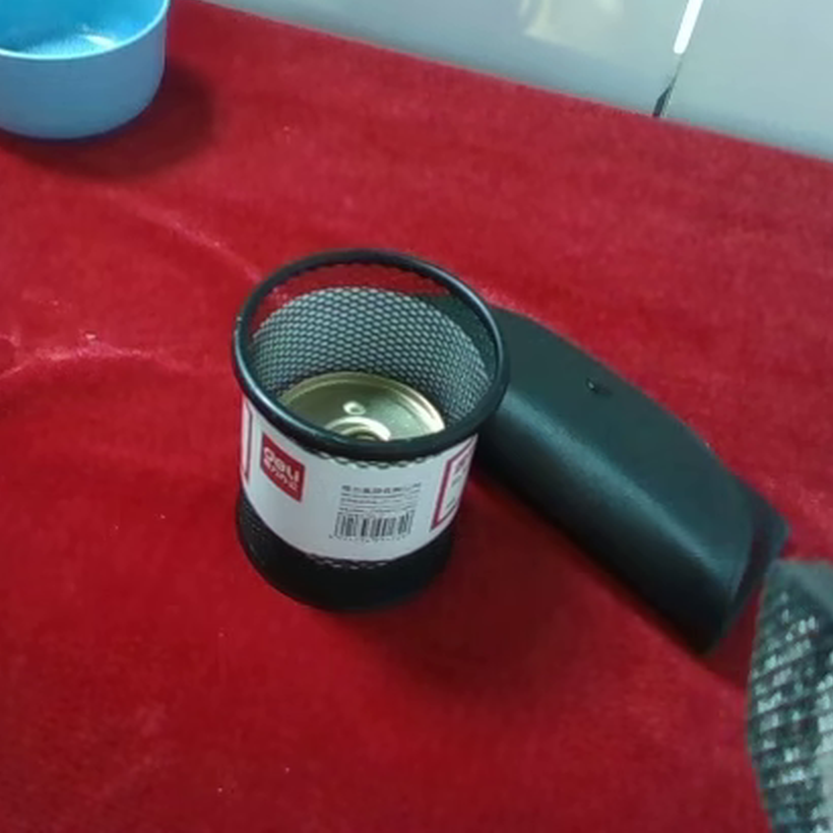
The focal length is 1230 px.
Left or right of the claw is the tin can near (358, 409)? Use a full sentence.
To reach the tin can near (358, 409), the hand has to go right.
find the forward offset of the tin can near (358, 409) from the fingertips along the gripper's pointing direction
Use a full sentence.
The forward distance from the fingertips along the tool axis to the tin can near (358, 409) is 11.8 in.
